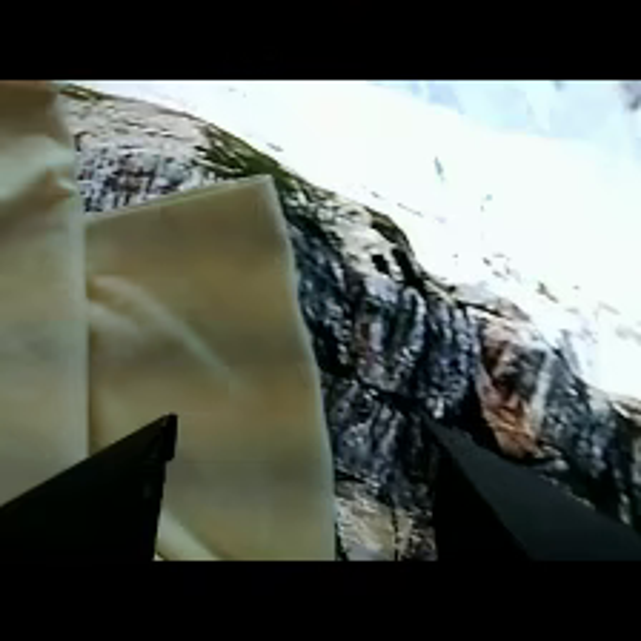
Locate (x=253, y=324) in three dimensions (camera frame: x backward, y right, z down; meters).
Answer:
(-0.254, -0.010, -0.012)

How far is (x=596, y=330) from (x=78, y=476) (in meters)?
0.192

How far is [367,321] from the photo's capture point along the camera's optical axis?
248 millimetres

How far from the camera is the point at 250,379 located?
256 mm

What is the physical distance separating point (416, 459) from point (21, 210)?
0.595 ft

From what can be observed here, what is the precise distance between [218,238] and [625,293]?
0.491 ft

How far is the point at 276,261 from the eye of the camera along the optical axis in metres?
0.250

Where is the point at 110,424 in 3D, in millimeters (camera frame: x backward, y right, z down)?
(-259, -66, 28)

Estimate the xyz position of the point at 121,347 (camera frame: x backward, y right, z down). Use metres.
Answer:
(-0.258, -0.062, -0.003)

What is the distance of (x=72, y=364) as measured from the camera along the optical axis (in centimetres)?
25.6

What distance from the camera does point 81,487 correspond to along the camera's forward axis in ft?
0.400

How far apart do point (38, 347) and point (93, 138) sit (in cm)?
8.4

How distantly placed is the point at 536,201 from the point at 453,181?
0.099 ft

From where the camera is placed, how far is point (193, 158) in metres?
0.249

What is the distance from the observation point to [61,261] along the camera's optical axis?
0.257 metres

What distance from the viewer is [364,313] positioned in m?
0.248

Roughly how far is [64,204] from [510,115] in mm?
170

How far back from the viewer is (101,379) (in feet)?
0.846
